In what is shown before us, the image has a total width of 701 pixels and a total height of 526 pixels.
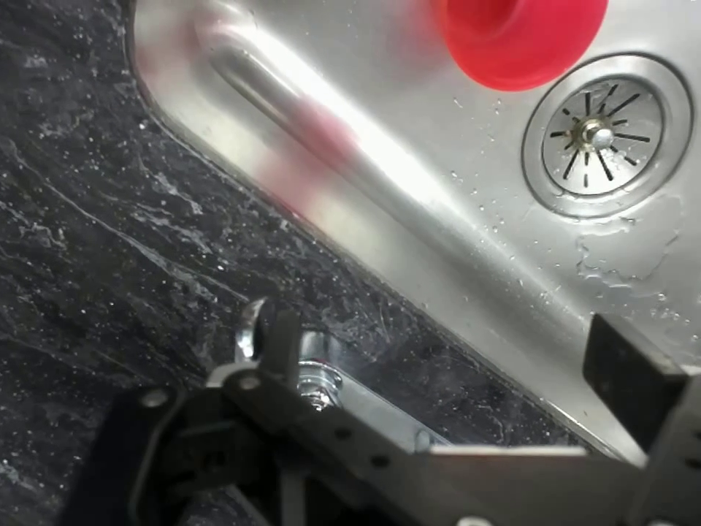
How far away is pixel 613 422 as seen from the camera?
41.1cm

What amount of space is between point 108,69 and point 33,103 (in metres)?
0.035

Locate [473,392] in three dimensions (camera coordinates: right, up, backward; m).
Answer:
(0.065, -0.069, -0.285)

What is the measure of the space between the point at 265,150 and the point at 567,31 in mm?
159

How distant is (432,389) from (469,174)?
0.531 feet

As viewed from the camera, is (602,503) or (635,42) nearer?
(602,503)

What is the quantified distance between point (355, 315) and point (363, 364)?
0.097 feet

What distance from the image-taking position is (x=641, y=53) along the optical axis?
1.103ft

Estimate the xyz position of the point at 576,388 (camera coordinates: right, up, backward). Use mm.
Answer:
(171, -95, -406)

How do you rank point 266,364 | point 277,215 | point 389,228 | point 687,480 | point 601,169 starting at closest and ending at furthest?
point 687,480, point 266,364, point 277,215, point 389,228, point 601,169

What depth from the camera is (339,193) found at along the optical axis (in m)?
0.313

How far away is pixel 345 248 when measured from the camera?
261 mm

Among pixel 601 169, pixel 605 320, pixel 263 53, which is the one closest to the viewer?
pixel 605 320

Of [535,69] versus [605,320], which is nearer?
[605,320]

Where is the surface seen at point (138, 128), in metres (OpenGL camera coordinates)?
(-0.086, 0.054, -0.216)

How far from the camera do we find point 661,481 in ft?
0.256

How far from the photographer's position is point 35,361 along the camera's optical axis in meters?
0.260

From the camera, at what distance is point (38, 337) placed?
26.4cm

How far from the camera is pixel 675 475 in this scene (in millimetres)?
81

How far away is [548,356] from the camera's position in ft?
1.342

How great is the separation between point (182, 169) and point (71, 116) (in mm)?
47

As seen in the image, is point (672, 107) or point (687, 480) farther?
point (672, 107)

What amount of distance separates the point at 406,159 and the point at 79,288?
0.705 ft
